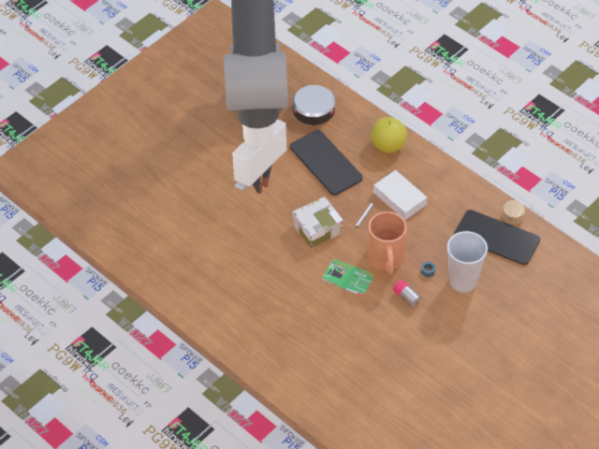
1. Please tell me the depth of the mug at (387, 240) as seen from the camera. (Unit: m)
2.90m
2. Of the phone at (501, 237) and point (258, 1), which is a longer way from the camera?
the phone at (501, 237)
3. Point (227, 441): how much farther than point (316, 217)? (Unit: m)
0.73m
4. i need the depth for the card at (348, 277)
(Unit: m)
2.96m
5. At what distance from the camera does the cylinder at (513, 211) appear? (Unit: m)
3.02m
6. How far from the phone at (501, 237) is the mug at (387, 240)? (Unit: m)
0.24m
7. I'd like the distance from the camera to point (260, 56). (Unit: m)
2.50m
8. Calculate the distance from the card at (348, 277) to the cylinder at (513, 211). (Unit: m)
0.34m
